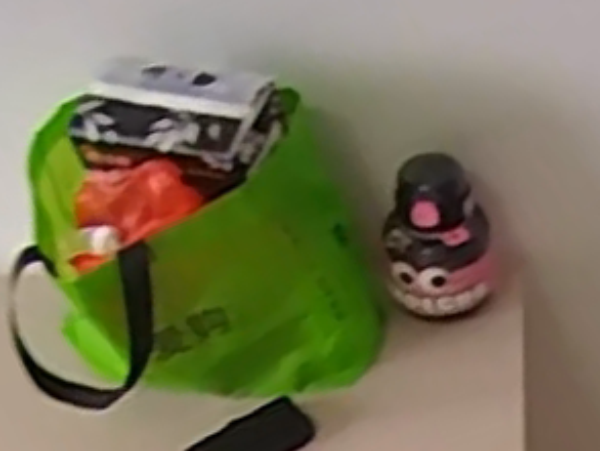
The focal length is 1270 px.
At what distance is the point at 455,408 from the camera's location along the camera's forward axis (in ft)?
3.664

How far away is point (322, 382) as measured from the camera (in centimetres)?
115.7

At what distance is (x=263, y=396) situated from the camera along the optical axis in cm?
114.3

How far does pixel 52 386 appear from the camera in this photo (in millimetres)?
1099

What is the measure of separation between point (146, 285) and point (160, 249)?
0.126 feet

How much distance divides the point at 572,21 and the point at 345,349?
0.397 meters

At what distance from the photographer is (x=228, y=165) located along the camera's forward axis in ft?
3.408

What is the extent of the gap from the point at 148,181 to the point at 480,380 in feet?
1.131

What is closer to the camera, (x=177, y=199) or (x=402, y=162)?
(x=177, y=199)

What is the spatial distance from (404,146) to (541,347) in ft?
0.765

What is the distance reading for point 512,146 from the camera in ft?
4.010

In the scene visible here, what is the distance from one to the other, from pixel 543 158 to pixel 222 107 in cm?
34.6

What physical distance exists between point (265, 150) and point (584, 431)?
0.456 m

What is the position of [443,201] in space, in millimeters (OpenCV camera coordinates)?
(127, -21, 1125)

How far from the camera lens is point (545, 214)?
1.218 meters

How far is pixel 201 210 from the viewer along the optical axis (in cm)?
104.4

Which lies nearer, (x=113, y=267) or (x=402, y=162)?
(x=113, y=267)

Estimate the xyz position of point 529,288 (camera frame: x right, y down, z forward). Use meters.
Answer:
(0.214, 0.059, 1.182)

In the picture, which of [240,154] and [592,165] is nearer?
[240,154]

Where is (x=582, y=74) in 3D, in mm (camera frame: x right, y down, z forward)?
(290, -154, 1285)

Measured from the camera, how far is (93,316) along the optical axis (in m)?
1.062
